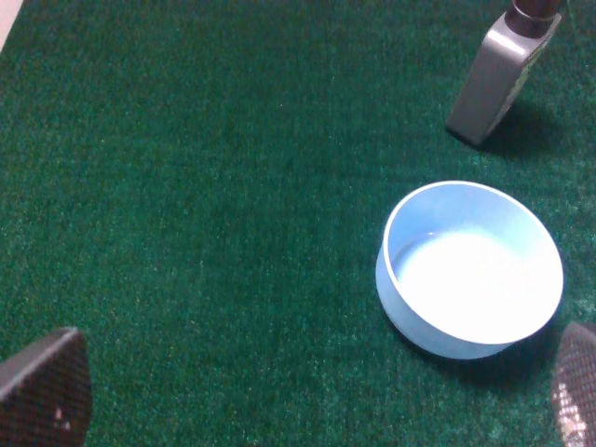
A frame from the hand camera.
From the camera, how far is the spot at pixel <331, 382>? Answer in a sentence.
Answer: The distance between the lens and the spot at pixel <331, 382> is 370 millimetres.
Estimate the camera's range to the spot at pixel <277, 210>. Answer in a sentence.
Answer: The image puts the spot at pixel <277, 210> at a depth of 446 millimetres.
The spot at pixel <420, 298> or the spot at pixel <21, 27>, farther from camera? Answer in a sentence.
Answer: Of the two, the spot at pixel <420, 298> and the spot at pixel <21, 27>, the farther is the spot at pixel <21, 27>.
